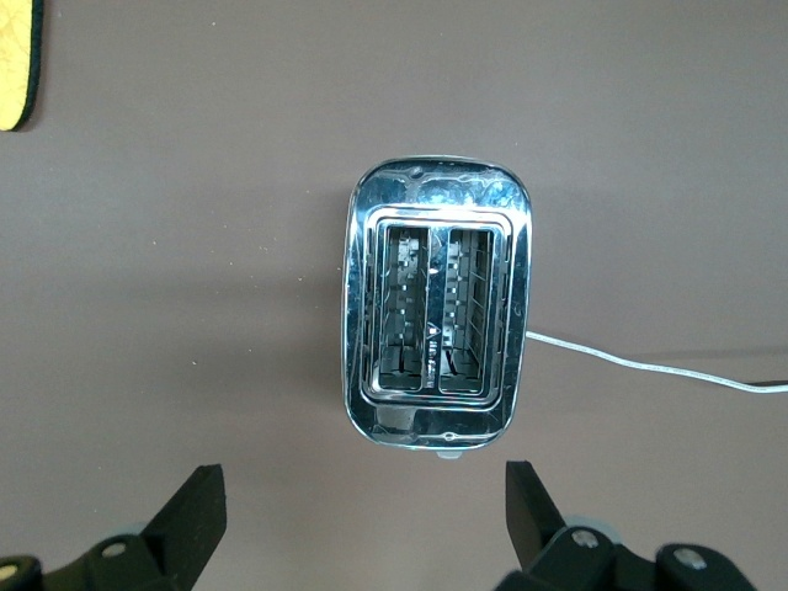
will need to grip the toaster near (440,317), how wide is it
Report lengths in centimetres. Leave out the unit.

15.7

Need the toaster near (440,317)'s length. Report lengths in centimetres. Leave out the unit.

24.9

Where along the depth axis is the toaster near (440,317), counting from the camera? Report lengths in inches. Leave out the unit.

15.9

